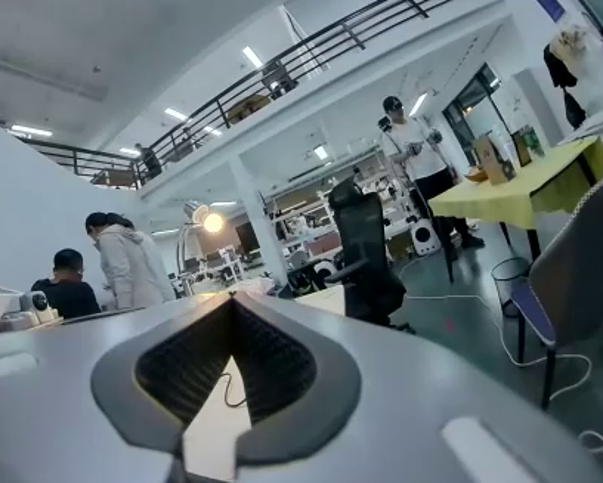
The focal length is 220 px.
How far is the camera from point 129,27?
202.9 cm

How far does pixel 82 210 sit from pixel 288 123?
2895 mm

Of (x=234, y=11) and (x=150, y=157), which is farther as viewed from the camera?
(x=150, y=157)

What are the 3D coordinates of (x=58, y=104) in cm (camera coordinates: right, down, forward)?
(-567.0, -297.8, 255.0)

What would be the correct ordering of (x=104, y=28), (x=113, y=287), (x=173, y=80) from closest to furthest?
(x=113, y=287)
(x=104, y=28)
(x=173, y=80)

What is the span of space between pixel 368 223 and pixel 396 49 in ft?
9.531

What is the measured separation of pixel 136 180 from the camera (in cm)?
384.7

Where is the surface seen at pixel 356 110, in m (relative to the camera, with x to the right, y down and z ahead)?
(1.083, -2.219, 3.536)

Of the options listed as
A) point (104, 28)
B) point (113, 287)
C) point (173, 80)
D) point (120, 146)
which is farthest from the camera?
point (120, 146)

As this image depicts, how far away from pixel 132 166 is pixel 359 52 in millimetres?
4926

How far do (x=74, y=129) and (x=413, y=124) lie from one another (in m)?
7.616

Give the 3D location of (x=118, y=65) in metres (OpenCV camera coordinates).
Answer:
(-3.686, -3.562, 2.631)

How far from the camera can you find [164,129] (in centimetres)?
546.9

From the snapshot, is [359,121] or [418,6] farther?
[359,121]

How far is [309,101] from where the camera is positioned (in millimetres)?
2827

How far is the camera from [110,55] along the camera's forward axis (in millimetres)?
2319

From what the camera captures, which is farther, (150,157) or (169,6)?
(150,157)

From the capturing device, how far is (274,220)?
336.4cm

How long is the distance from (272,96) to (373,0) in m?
2.522

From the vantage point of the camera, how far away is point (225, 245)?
275.03 inches

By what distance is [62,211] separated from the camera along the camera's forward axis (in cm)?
129.7

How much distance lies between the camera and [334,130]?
413.2 centimetres

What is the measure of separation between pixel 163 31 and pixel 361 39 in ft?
12.298
